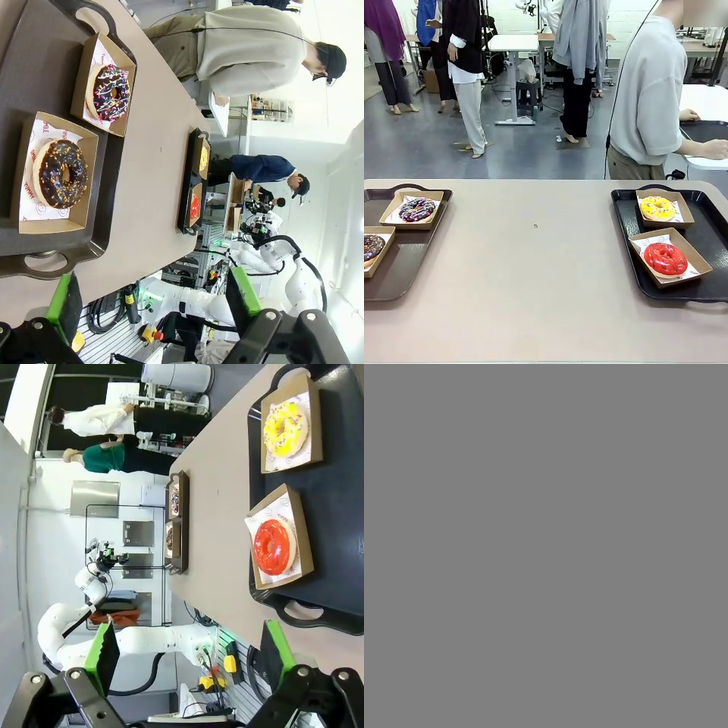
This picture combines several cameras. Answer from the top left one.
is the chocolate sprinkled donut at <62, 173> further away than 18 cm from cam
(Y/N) Y
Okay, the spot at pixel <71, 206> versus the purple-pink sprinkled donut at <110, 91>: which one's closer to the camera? The spot at pixel <71, 206> is closer.
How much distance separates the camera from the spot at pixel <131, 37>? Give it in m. About 0.536 m from the camera.
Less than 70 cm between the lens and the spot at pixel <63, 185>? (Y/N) Y
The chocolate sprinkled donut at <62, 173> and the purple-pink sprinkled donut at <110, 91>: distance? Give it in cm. Around 16.1 cm, point to point.
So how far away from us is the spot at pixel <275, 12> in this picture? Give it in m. Depth: 0.945 m.
